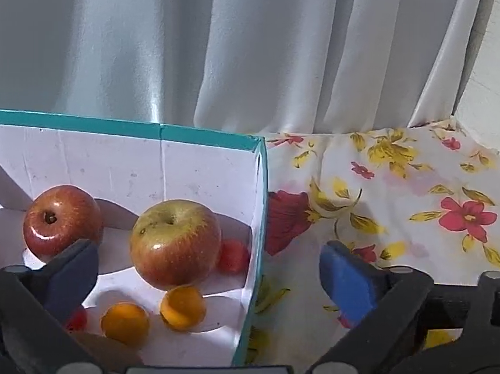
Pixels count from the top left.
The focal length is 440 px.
Imagine someone sliding the red apple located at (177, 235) over to the flowered cloth located at (426, 198). Right or left, in the image? Answer: right
Relative to the red cherry tomato located at (235, 254), which way is the flowered cloth located at (426, 198) in the photo: right or left? Answer: right
If the red apple stays put, does the flowered cloth located at (426, 198) need a nudge closer to the camera or farther from the camera to meet it? Answer: closer
Is the red apple more than 140mm wide? Answer: Nope
